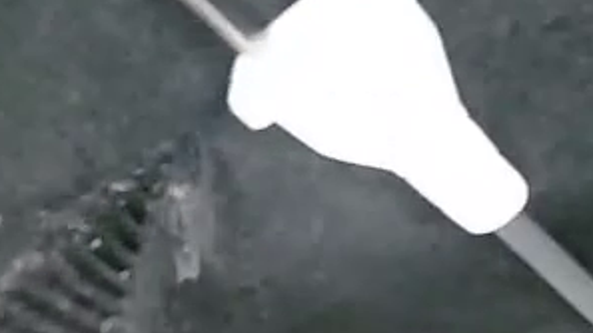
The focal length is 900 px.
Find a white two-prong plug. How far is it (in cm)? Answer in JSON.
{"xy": [352, 70], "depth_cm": 10.7}
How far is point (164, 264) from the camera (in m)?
0.11
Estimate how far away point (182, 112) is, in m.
0.11
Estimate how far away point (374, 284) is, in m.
0.13
